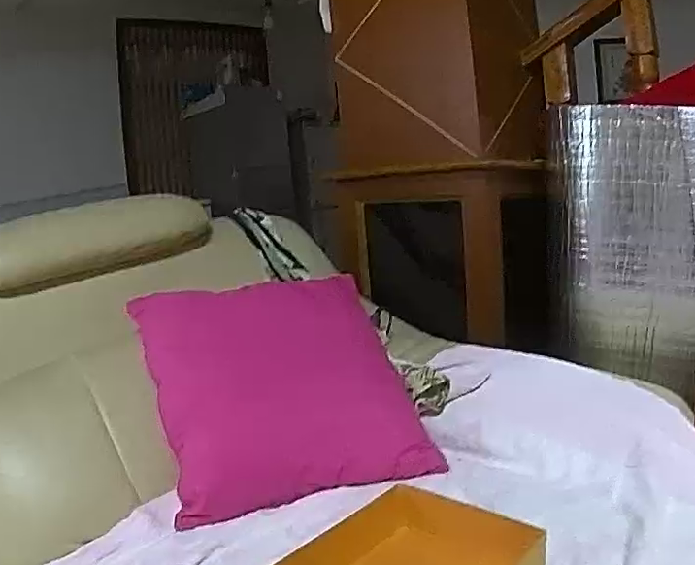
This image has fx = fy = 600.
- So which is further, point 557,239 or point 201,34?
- Point 201,34, by depth.
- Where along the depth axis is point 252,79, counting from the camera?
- It's roughly 17.5 feet from the lens.
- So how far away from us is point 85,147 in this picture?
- Looks like 14.2 feet.
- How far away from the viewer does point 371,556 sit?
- About 2.0 feet.
